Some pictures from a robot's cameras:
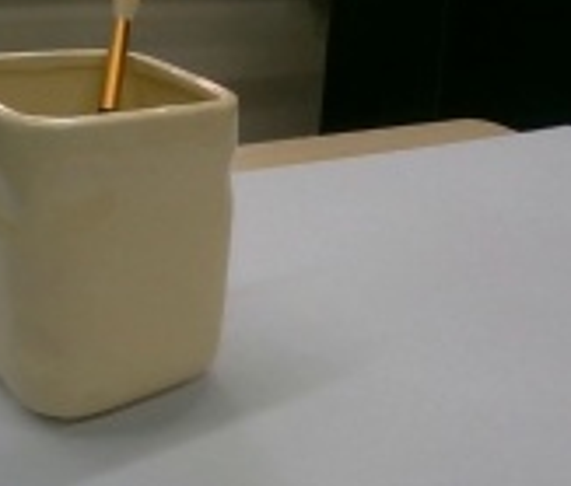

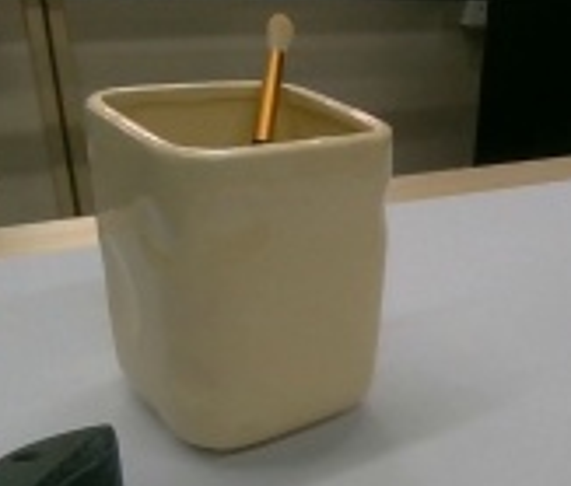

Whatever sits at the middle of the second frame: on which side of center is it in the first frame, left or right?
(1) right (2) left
2
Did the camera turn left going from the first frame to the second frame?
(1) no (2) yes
2
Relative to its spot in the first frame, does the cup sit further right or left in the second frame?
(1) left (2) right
2
